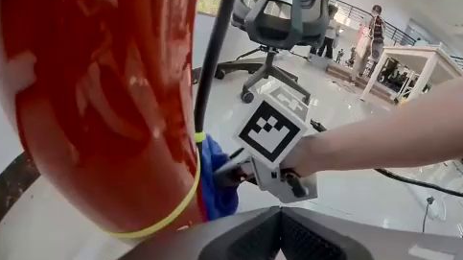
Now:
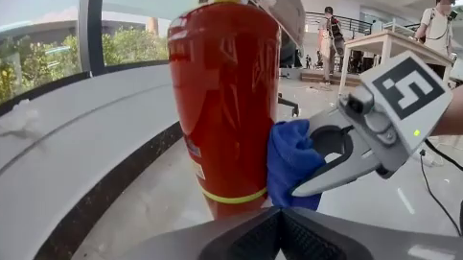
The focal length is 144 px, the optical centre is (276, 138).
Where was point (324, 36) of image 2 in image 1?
[364, 34]
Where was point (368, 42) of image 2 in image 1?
[410, 54]
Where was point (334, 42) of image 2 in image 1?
[372, 43]
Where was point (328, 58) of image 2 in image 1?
[361, 58]
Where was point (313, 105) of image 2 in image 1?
[329, 101]
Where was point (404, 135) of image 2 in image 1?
out of view
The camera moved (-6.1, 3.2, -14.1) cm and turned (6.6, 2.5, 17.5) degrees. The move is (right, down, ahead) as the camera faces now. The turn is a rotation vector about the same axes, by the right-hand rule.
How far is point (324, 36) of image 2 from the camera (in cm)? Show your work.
In image 1: (364, 34)
Lens distortion: too large to triangulate
Estimated depth: about 265.7 cm
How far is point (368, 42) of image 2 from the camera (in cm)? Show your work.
In image 1: (410, 54)
Lens distortion: too large to triangulate
Estimated depth: about 117.7 cm
